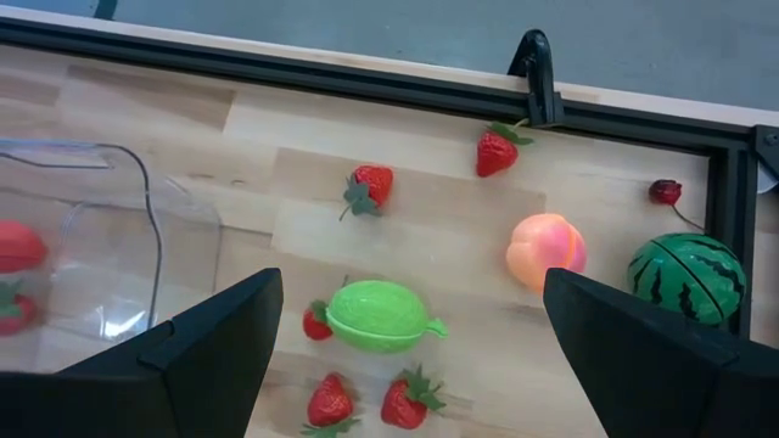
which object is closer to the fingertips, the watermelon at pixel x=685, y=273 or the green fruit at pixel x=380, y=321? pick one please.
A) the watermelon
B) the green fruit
B
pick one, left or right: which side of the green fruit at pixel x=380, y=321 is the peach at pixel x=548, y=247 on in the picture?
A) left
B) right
B
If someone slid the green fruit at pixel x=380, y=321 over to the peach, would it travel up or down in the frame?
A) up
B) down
A
